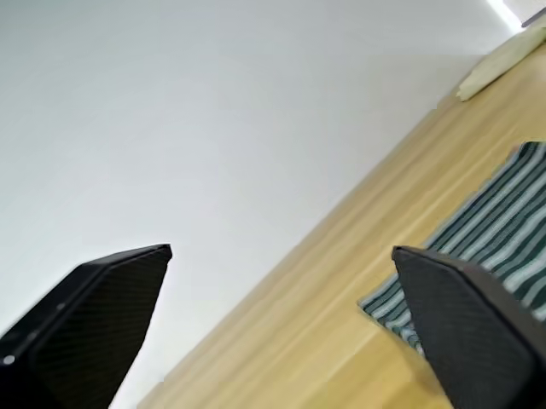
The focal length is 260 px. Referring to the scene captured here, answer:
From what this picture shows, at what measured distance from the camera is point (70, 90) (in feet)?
2.14

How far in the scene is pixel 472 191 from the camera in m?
0.34

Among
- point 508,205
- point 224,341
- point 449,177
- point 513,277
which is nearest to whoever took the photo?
point 513,277

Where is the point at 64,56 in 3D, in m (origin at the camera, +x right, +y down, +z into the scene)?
(-0.536, -0.413, 0.645)

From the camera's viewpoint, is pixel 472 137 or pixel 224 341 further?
pixel 224 341

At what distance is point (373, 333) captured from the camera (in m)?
0.28

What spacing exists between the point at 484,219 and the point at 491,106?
0.34m

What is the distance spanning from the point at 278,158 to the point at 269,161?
0.092 ft

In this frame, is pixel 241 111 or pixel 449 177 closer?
pixel 449 177

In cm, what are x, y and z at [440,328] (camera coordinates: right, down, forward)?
(4.3, 2.9, 6.8)

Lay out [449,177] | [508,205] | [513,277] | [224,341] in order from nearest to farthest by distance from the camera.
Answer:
[513,277], [508,205], [449,177], [224,341]

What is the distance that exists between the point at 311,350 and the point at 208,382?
0.28m

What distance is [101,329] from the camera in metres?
0.06

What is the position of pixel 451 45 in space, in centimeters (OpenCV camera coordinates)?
(50.5, -50.2, 73.9)

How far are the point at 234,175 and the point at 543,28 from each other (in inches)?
29.72

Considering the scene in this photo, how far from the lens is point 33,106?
0.65 meters

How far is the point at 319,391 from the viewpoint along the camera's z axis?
27.7cm

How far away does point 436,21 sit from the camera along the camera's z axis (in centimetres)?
72.7

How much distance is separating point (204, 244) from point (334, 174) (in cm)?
41.8

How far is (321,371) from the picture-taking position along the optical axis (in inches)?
11.78

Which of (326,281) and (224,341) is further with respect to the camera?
(224,341)

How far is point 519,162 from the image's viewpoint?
307 mm

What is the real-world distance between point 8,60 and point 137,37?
0.33 meters
